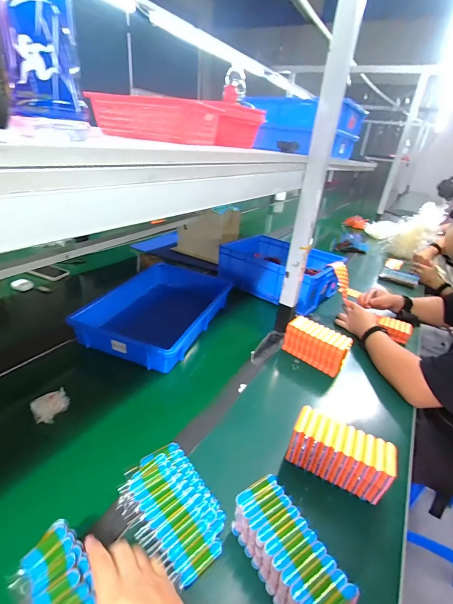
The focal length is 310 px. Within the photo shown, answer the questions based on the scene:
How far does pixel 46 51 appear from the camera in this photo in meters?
0.265

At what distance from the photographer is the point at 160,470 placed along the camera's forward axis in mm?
493

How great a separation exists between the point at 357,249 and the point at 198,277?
3.797 ft

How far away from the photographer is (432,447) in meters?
0.858

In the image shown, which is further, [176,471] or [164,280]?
[164,280]

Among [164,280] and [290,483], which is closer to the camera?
[290,483]

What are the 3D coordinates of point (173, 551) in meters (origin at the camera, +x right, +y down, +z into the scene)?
(-0.070, 0.328, 0.404)

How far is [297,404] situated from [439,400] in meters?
0.319

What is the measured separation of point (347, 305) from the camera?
1.052 meters

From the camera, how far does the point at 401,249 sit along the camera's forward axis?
73.76 inches

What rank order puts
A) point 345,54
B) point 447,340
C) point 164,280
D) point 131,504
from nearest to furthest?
point 131,504
point 345,54
point 164,280
point 447,340

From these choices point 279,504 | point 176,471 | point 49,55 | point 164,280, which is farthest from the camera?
point 164,280

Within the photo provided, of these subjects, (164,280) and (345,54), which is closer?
(345,54)

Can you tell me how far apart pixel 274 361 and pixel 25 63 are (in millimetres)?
722

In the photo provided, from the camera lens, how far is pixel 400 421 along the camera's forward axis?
0.694 m

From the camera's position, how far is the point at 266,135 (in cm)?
106.0

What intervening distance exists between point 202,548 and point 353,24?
91.3 centimetres

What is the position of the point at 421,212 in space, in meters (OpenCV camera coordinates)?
(1.166, -0.538, 1.837)

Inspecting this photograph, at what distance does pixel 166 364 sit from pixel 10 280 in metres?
0.717

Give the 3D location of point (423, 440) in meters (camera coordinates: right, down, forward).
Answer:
(0.556, 0.389, 0.864)

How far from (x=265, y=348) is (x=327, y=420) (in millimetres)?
325

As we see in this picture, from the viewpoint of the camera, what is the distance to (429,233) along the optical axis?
6.178 ft

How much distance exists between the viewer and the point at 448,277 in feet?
7.619
